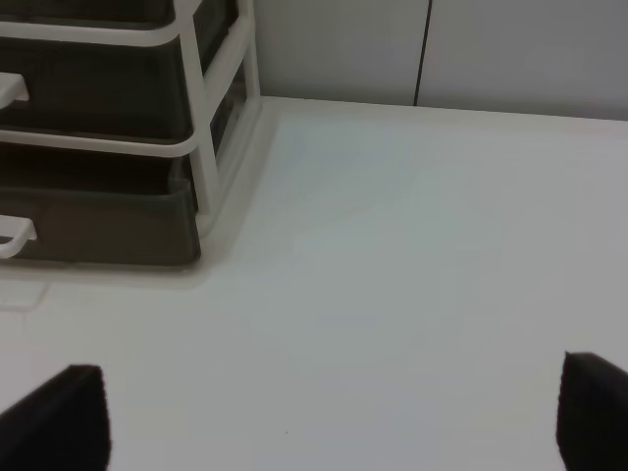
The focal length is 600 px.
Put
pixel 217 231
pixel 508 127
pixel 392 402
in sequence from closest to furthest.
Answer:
pixel 392 402 → pixel 217 231 → pixel 508 127

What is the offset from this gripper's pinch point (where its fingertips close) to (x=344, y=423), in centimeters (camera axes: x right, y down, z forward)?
(1.7, 9.5, 28.0)

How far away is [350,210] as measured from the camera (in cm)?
55.4

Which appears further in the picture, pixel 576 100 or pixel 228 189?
pixel 576 100

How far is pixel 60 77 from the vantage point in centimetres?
41.1

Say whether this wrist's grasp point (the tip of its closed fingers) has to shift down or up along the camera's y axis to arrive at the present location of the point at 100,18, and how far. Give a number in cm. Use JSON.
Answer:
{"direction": "up", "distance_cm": 16.9}

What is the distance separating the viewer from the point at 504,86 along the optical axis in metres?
0.707

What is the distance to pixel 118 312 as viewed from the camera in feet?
1.504

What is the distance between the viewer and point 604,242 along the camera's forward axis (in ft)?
1.744

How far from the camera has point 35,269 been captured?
485 millimetres

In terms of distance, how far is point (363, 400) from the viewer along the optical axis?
412 millimetres

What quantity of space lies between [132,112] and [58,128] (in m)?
0.060

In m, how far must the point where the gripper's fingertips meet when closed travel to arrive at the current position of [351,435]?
0.292

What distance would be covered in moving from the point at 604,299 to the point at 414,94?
0.348 meters

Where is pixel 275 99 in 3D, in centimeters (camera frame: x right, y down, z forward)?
(-4.8, -16.0, 69.8)

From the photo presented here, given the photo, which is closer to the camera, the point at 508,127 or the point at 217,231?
the point at 217,231

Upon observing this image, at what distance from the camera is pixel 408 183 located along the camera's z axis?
58.6 cm

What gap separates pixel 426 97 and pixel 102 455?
0.667m

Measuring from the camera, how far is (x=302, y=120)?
66.8 centimetres

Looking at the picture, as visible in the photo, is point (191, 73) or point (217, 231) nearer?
point (191, 73)

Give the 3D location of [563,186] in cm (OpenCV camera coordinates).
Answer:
(24.1, -4.8, 58.8)

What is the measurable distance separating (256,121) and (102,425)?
0.567 meters

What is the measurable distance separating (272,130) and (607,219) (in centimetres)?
34.5

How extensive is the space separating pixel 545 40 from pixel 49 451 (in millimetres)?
688

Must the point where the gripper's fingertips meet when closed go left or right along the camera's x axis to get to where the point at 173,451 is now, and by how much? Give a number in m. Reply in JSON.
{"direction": "left", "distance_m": 0.093}

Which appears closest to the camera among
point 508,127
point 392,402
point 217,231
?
point 392,402

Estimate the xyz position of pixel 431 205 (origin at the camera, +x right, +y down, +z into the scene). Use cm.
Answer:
(10.8, -2.9, 56.1)
